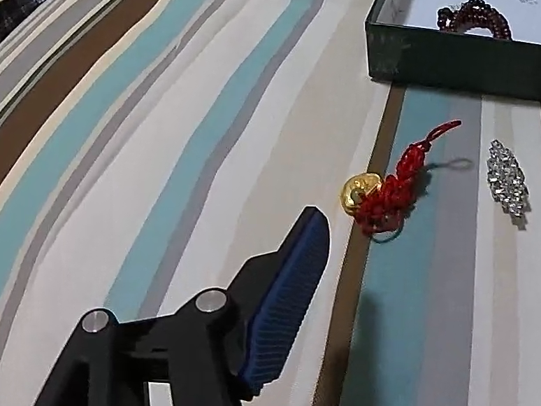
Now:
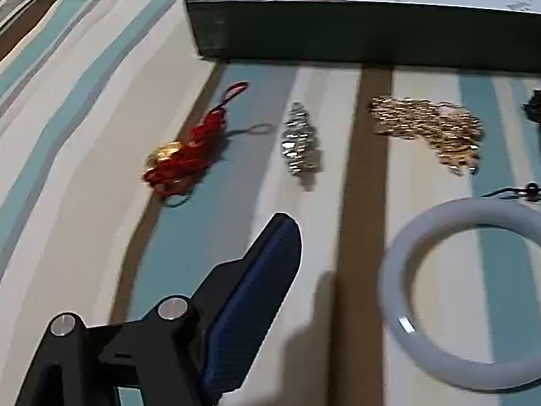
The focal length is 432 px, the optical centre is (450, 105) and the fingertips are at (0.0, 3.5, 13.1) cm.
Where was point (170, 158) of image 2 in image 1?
[378, 192]
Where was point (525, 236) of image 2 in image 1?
out of view
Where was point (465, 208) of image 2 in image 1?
out of view
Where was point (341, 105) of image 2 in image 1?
[532, 144]
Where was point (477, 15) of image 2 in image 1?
out of view
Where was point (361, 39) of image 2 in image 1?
[536, 78]
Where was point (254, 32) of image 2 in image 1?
[433, 60]
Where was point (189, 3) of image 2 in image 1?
[370, 25]
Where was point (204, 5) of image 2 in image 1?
[387, 29]
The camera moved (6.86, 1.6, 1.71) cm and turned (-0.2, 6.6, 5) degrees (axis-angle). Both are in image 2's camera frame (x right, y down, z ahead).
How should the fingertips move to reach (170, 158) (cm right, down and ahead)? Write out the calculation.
In image 1: (378, 192)
Lens distortion: too large to triangulate
Depth ~ 14.5 cm
Right of the camera ~ -11.2 cm
Down from the camera ~ 2.1 cm
From the fingertips = (right, down, depth) - fingertips = (-11.2, 2.1, 14.5) - (0.0, 3.5, 13.1) = (-11.2, -1.4, 1.4) cm
Is that point where the fingertips would close? no
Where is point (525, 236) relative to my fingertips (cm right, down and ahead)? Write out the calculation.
In image 1: out of view, so can't triangulate
Depth ~ 15.3 cm
Right of the camera ~ 2.8 cm
Down from the camera ~ 4.9 cm
From the fingertips = (right, down, depth) - fingertips = (2.8, 4.9, 15.3) - (0.0, 3.5, 13.1) = (2.8, 1.4, 2.2) cm
Is that point where the fingertips would close? no
